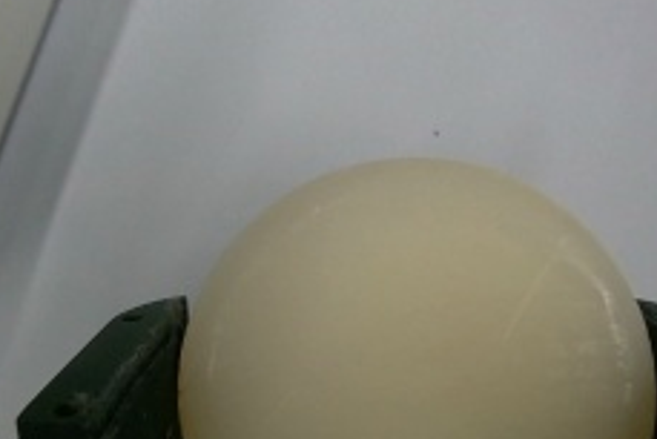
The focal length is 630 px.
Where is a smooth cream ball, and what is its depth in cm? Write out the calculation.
Location: (420, 362)
Edge pixels: (182, 394), (652, 394)
Size in pixels = 652 − 182 = 470 px
Real size ≈ 6.0 cm
Distance = focal length × real size / size in pixels = 630 × 6.0 / 470 = 8.0 cm
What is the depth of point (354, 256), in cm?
7.5
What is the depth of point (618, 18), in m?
0.150
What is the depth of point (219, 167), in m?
0.144
